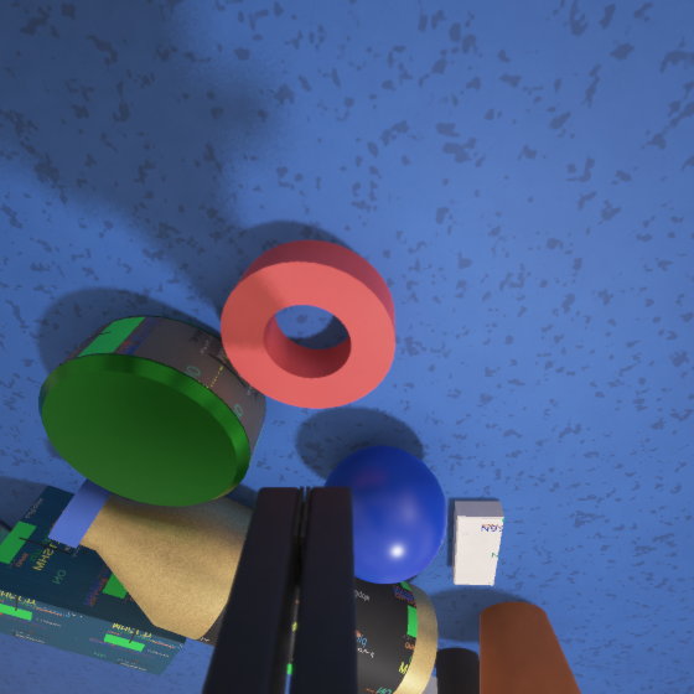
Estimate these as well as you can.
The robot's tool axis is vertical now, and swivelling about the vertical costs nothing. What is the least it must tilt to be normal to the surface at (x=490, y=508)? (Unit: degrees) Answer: 90
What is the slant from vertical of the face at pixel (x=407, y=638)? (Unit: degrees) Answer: 21
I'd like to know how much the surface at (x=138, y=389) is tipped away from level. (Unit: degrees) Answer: 0
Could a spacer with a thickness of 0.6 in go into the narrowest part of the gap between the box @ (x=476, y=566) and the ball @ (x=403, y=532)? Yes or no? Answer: yes
